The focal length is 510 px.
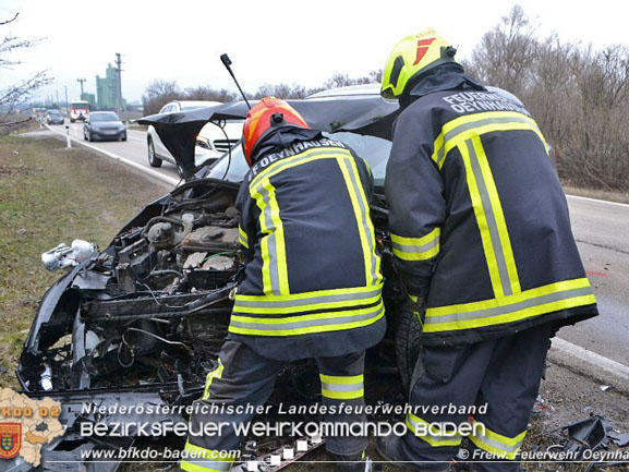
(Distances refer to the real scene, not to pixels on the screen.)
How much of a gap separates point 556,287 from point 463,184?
561 mm

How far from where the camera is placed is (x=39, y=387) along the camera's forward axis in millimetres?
2619

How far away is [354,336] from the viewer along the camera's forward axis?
2119 millimetres

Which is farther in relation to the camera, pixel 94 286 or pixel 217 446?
pixel 94 286

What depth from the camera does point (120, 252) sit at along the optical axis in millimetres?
3403

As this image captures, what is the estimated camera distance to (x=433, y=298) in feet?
7.32

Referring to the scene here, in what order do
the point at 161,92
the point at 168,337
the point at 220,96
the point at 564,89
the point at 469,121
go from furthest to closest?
the point at 161,92 → the point at 220,96 → the point at 564,89 → the point at 168,337 → the point at 469,121

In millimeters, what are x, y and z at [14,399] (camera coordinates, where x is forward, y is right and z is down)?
(2435, -1434, 782)

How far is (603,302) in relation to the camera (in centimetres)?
466

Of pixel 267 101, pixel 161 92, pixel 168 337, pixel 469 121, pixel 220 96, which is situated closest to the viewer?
pixel 469 121

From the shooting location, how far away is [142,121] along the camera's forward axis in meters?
3.88

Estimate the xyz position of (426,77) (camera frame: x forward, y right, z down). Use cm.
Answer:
(238, 53, -75)

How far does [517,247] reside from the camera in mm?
2064

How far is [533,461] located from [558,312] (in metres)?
0.97

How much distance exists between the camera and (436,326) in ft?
7.24

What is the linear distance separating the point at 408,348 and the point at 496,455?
0.63 m

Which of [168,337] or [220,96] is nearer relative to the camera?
[168,337]

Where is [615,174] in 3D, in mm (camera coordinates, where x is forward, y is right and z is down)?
(11745, 7041, -1429)

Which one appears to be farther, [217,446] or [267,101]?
[267,101]

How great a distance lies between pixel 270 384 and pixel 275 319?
1.29 ft

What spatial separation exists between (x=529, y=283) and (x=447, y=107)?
0.82 metres

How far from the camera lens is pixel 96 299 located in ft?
9.50

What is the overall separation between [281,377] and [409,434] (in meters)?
0.76
